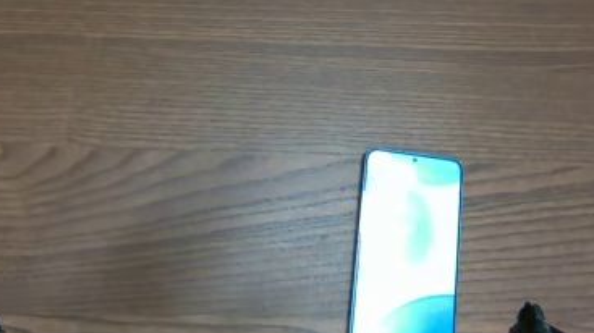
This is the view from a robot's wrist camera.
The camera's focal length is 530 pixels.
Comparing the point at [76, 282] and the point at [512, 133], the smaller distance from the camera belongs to the point at [76, 282].
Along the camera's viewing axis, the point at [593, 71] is 0.450 metres out.
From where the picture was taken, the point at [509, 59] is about 0.443 metres away.
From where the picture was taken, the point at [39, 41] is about 0.397 metres away.
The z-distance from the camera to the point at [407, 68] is 0.430 metres.
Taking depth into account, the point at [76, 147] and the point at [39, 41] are 0.093 metres apart.
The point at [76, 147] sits 0.384 metres from the camera.
